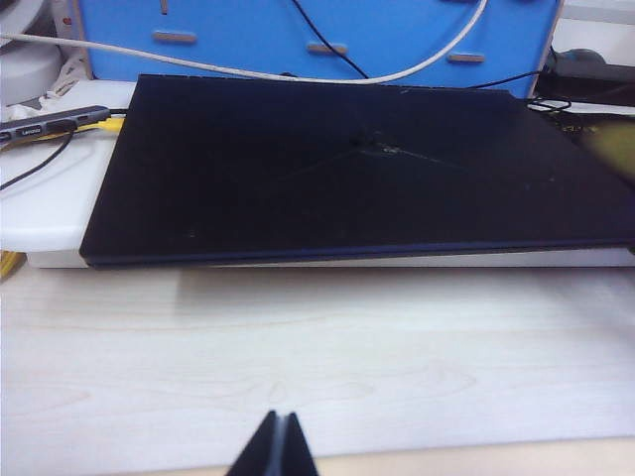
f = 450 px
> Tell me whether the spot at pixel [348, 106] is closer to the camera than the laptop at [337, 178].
No
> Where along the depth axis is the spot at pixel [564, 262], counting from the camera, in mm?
345
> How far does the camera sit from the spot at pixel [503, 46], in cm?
49.4
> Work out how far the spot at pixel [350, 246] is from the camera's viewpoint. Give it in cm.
24.4
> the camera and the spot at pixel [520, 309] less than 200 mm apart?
No
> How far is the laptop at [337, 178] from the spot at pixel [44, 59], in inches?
14.5
